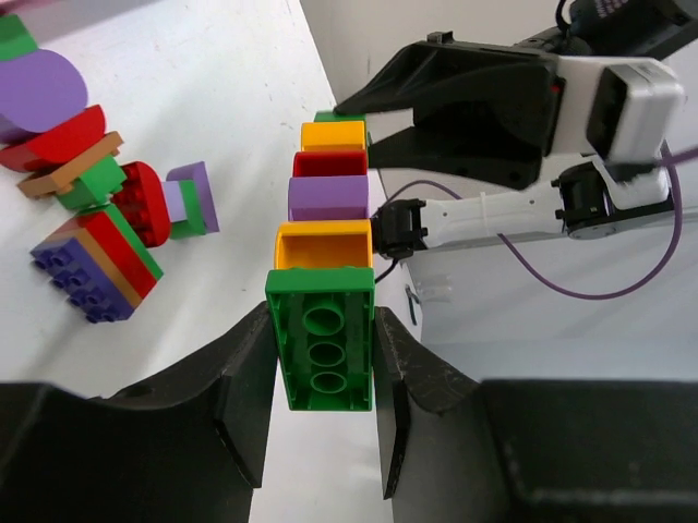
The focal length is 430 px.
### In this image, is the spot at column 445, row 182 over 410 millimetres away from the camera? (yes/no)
yes

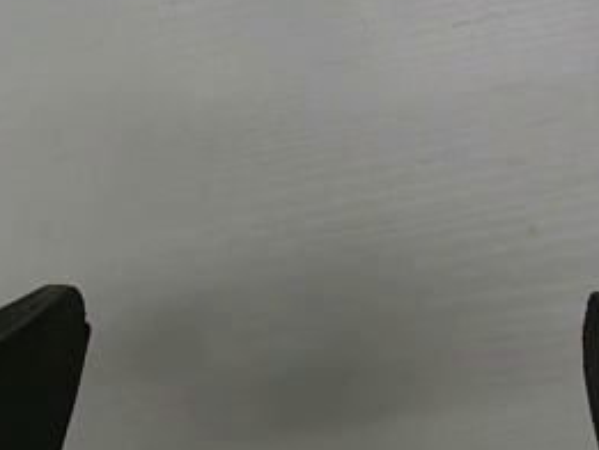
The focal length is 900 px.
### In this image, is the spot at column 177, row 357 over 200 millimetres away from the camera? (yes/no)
yes

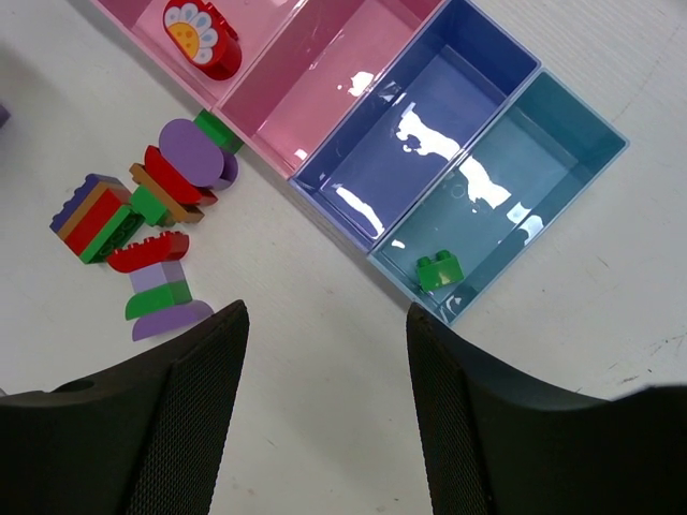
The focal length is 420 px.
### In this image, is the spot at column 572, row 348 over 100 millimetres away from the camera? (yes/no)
yes

